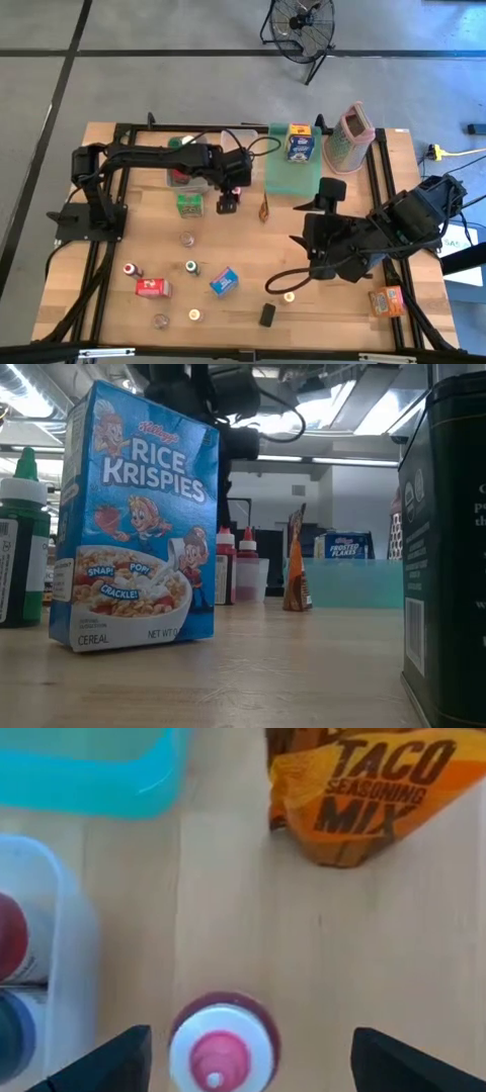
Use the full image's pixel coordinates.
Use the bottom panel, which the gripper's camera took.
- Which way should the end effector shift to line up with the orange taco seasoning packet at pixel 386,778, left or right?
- Right
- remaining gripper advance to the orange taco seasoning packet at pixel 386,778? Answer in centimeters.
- Approx. 5.5 centimeters
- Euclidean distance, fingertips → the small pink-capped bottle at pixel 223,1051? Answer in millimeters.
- Approx. 7 millimeters
